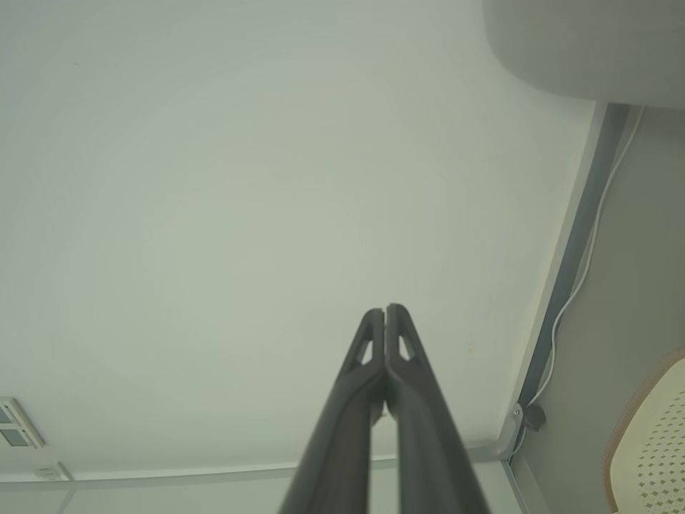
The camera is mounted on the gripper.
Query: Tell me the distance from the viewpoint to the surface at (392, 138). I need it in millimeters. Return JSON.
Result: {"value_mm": 614}
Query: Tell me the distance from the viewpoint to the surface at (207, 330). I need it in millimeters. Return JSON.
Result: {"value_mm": 762}
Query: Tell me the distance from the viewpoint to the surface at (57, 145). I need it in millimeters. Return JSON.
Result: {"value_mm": 615}
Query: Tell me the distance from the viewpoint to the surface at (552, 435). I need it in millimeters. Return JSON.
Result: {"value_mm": 785}
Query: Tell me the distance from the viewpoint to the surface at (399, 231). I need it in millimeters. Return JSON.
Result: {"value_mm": 682}
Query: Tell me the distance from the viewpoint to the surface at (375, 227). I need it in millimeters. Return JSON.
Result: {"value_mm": 677}
